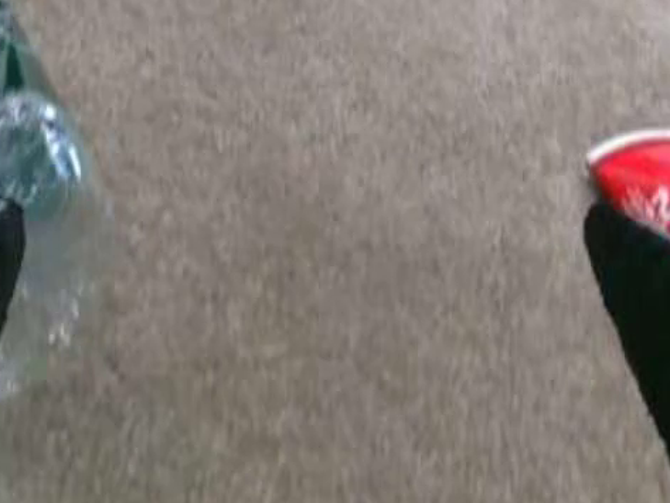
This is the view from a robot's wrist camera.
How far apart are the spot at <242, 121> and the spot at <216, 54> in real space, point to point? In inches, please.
1.3 inches
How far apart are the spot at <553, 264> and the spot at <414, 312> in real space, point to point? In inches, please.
2.7 inches
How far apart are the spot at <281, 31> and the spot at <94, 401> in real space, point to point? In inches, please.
6.5 inches
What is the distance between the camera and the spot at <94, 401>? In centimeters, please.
18.9 centimeters
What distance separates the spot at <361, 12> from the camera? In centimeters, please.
33.9 centimeters
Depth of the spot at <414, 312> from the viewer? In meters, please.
0.246 meters
